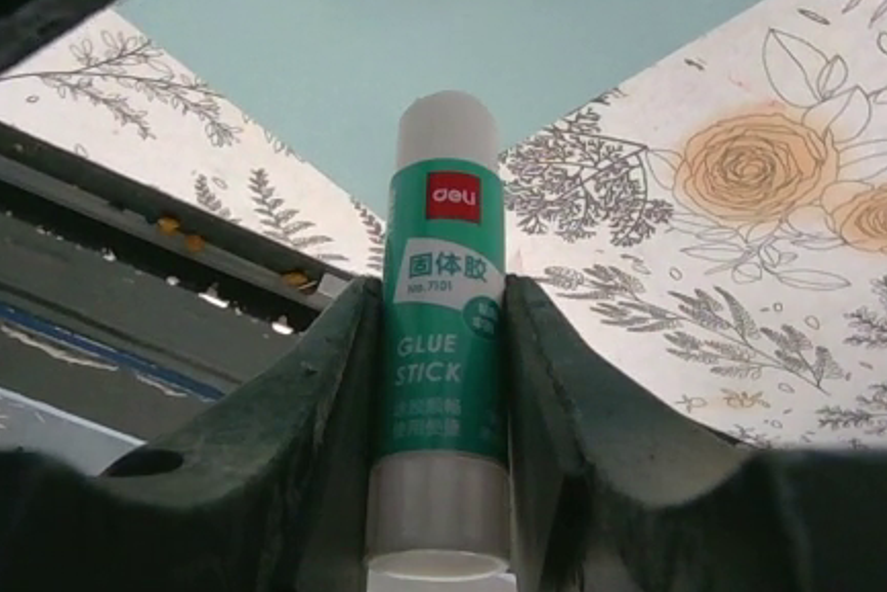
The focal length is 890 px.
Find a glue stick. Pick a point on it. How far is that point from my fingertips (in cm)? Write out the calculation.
Where the fingertips would meet: at (441, 289), depth ≈ 14.9 cm
Glue stick: at (441, 482), depth ≈ 11.4 cm
Forward = object depth - fingertip depth = 11.4 - 14.9 = -3.5 cm
Right of the fingertips ≈ 0.0 cm
Down from the fingertips ≈ 2.1 cm
Total distance = sqrt(forward^2 + right^2 + down^2) = sqrt((-3.5)^2 + 0.0^2 + 2.1^2) = 4.1 cm
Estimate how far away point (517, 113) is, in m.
0.231
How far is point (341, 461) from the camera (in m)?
0.092
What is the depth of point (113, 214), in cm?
29.3
